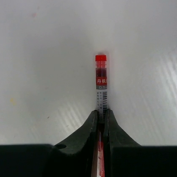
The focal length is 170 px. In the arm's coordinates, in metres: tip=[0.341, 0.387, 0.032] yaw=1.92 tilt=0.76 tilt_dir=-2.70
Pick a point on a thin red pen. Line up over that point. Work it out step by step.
Thin red pen: pixel (101, 80)
Spot straight below the gripper: (103, 113)
Gap right in the image ≈ 0.000 m
Gap up in the image ≈ 0.030 m
Image right, in the arm's axes = (cos(yaw), sin(yaw)) = (cos(1.92), sin(1.92)) = (-0.342, 0.940)
Image up, in the arm's axes = (-sin(yaw), cos(yaw)) = (-0.940, -0.342)
Move = gap right * image right + gap up * image up = 0.000 * (-0.342, 0.940) + 0.030 * (-0.940, -0.342) = (-0.028, -0.010) m
Target = tip + move = (0.341, 0.387) + (-0.028, -0.010) = (0.313, 0.377) m
Length of the move = sqrt((-0.028)^2 + (-0.010)^2) = 0.030 m
Lined up before moving (within 0.02 m)? 0.030 >= 0.02, so no
